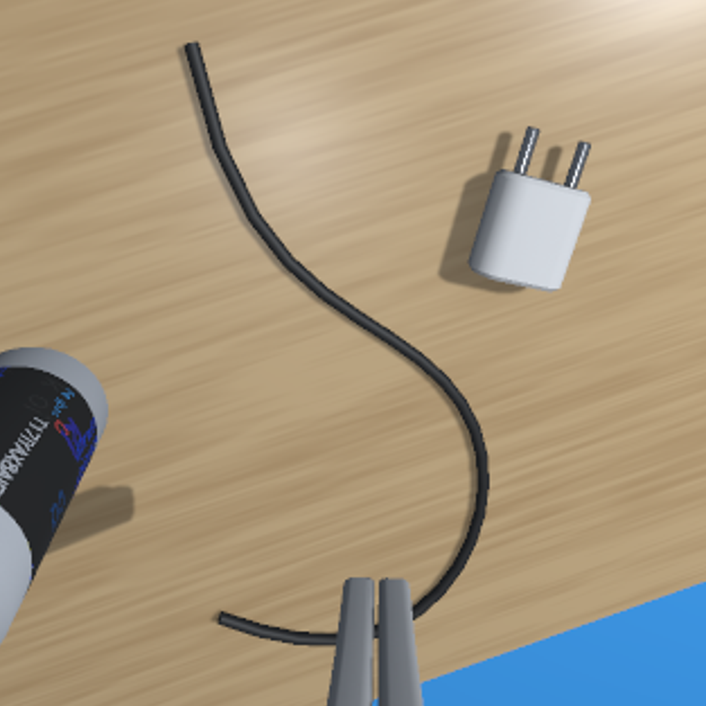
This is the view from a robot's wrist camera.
Next, the distance between the surface at column 73, row 607 and the plug at column 531, row 222.
A) 32.7 cm
B) 47.9 cm
C) 15.2 cm
D) 22.3 cm
D
Please estimate how far the surface at column 373, row 418 lies from the surface at column 37, row 283.
A) 8.5 cm
B) 12.5 cm
B
What distance is there between the surface at column 55, row 249 and the surface at column 39, row 192?
A) 1.9 cm
B) 8.9 cm
C) 4.1 cm
A
What distance separates the surface at column 373, row 418 from the camera?
A) 8.3 cm
B) 4.9 cm
C) 14.2 cm
D) 24.2 cm
D
What is the distance between the camera and the plug at column 531, row 222?
A) 39.9 cm
B) 56.4 cm
C) 19.9 cm
D) 28.1 cm
C
Tell me how far into the scene the surface at column 37, row 283 sits, measured from the camera.
A) 2.5 cm
B) 20.6 cm
C) 10.2 cm
D) 5.1 cm
B
